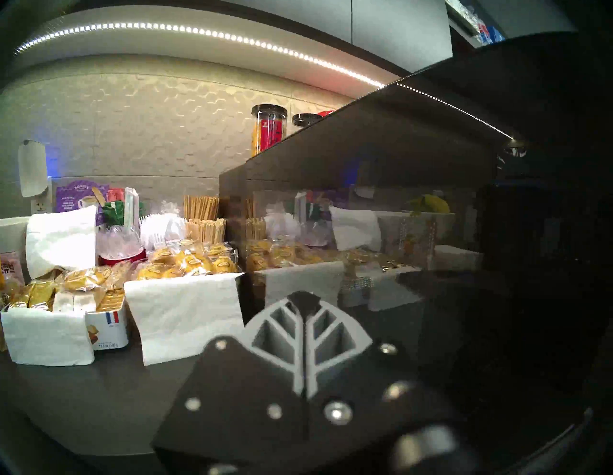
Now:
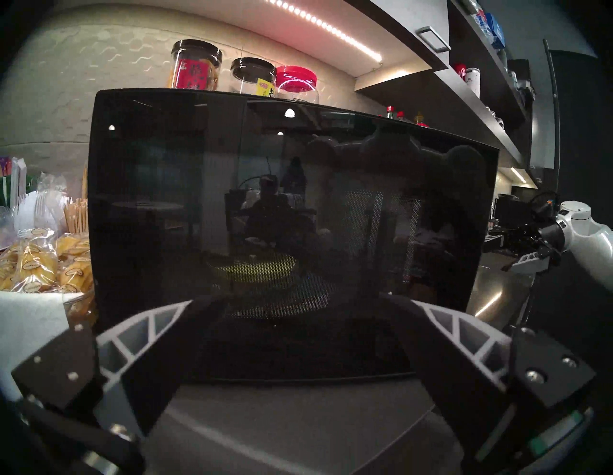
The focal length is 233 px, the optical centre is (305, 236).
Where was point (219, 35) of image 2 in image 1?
[274, 87]
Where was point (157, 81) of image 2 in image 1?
[232, 128]
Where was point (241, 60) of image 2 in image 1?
[299, 116]
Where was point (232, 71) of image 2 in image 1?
[293, 122]
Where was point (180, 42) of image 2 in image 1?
[258, 106]
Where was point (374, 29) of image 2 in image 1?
[393, 76]
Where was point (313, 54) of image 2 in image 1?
[344, 93]
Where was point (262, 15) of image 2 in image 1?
[307, 71]
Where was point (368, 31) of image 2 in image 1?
[388, 77]
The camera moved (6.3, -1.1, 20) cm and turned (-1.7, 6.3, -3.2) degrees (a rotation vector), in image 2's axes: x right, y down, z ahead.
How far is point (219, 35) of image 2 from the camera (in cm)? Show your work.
In image 1: (274, 87)
Lens distortion: too large to triangulate
Estimated depth: about 52.5 cm
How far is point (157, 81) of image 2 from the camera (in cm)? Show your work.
In image 1: (232, 128)
Lens distortion: too large to triangulate
Estimated depth: about 48.1 cm
